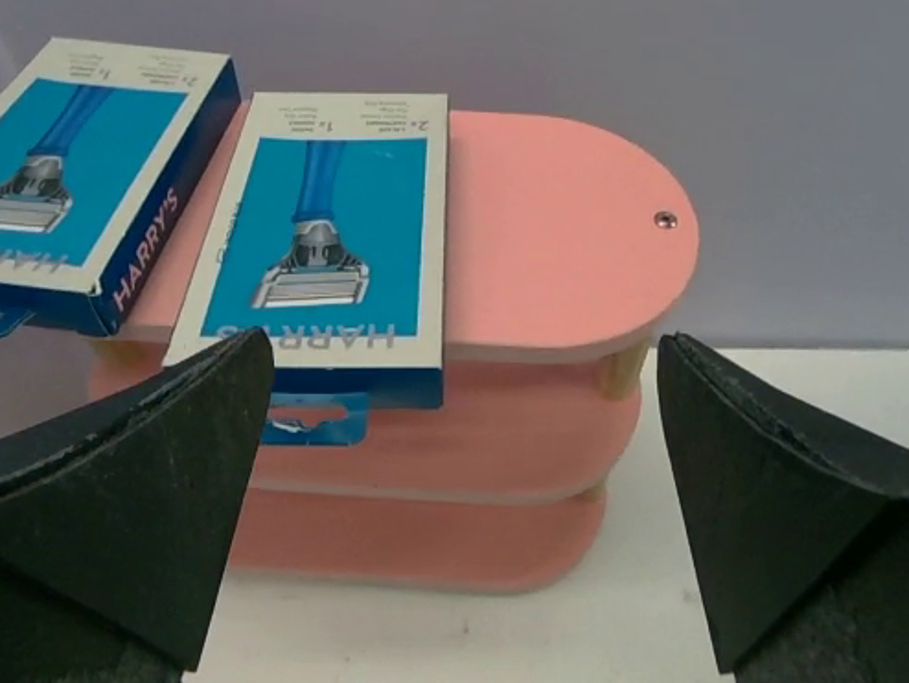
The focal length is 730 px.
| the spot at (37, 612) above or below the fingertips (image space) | Below. |
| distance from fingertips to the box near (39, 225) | 11 inches. |
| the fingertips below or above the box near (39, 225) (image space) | Below. |
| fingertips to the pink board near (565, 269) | 9 inches. |
